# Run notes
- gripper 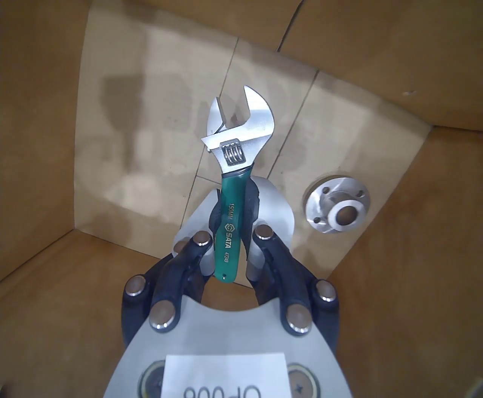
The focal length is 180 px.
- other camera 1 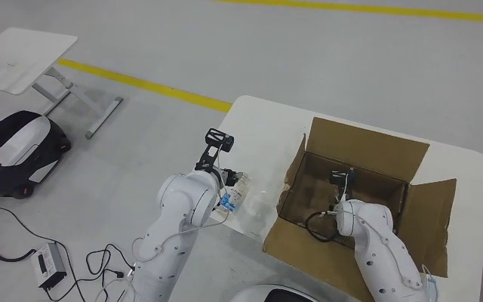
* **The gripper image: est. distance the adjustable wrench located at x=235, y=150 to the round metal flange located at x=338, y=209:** 4.1 inches
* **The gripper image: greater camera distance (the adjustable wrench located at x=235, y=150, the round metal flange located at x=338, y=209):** The round metal flange
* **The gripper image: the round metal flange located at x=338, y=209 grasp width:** 2.3 inches
